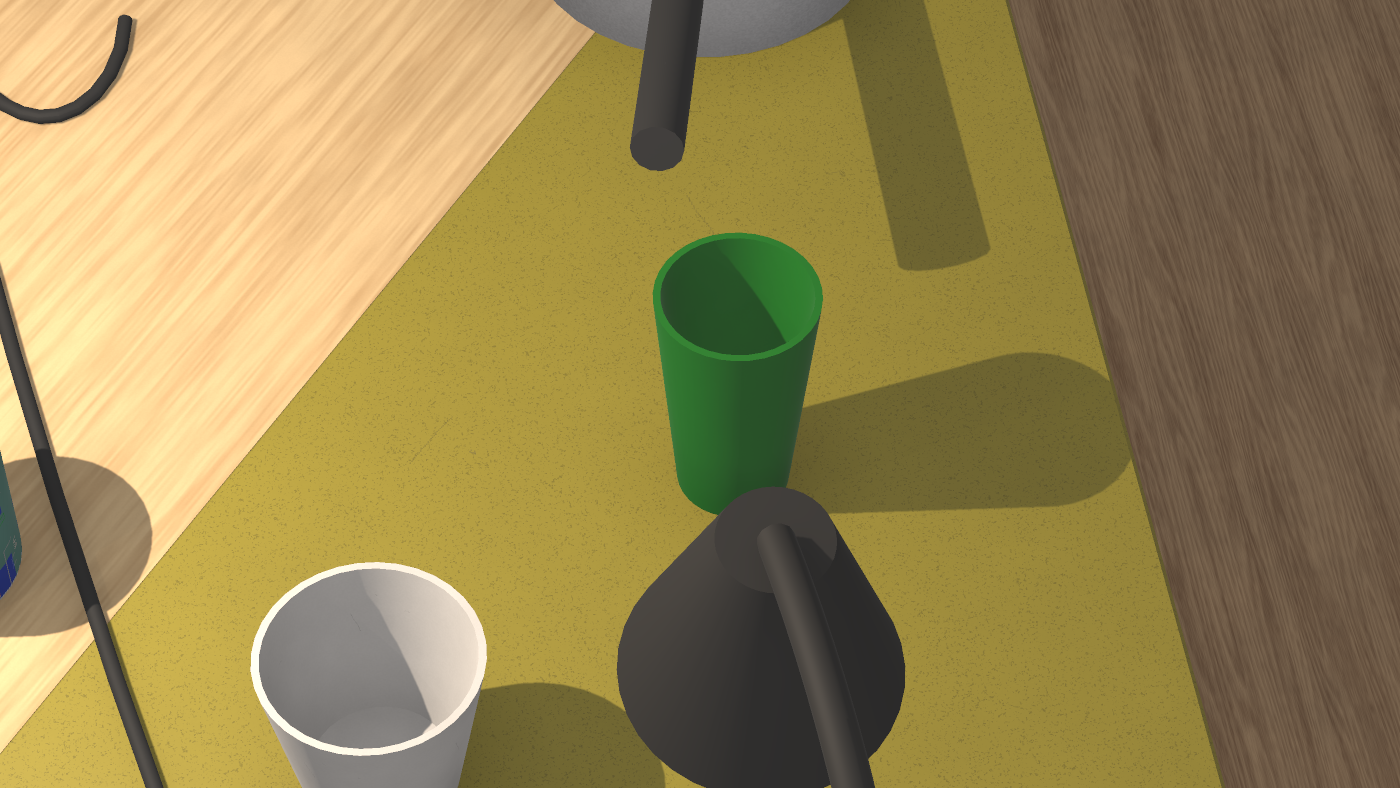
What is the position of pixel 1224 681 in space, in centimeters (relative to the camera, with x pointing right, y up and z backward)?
(37.8, -20.7, -249.5)

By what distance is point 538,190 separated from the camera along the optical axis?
5.035 ft

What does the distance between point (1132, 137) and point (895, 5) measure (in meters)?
1.255

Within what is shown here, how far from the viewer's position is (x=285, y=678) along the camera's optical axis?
1309mm

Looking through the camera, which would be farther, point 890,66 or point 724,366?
point 890,66

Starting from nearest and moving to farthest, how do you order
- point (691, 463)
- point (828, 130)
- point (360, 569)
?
point (360, 569) < point (691, 463) < point (828, 130)

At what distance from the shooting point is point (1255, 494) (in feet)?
8.543

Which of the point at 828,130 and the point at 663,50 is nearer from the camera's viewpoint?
the point at 663,50

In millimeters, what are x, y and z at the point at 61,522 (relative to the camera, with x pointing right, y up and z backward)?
(-259, -52, -1407)

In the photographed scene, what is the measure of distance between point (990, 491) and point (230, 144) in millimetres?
383

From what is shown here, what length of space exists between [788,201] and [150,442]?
30.2cm

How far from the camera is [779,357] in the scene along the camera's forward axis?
1333mm

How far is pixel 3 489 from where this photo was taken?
4.458 ft

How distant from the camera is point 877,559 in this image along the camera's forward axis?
1.407 m

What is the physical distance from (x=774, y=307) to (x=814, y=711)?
0.348 meters

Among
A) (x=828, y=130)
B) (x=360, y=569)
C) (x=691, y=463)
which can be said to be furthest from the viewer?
(x=828, y=130)

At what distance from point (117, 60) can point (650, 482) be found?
34.0 centimetres

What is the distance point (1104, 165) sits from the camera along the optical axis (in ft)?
9.244

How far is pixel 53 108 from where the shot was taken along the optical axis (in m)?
1.555

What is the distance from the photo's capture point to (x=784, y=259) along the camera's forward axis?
136.7cm

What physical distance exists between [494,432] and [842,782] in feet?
1.410

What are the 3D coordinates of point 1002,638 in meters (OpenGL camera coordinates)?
(0.121, -0.098, -1.383)

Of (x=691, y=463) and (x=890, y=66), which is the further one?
(x=890, y=66)
